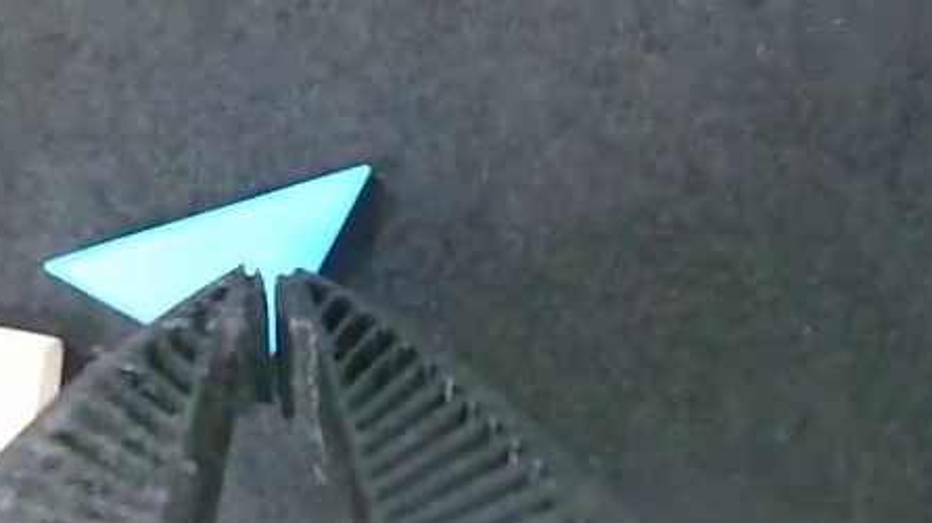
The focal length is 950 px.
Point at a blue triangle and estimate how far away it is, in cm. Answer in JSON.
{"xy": [222, 243], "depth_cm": 13.5}
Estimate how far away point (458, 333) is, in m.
0.14
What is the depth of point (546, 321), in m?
0.14
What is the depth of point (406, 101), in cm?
13.9
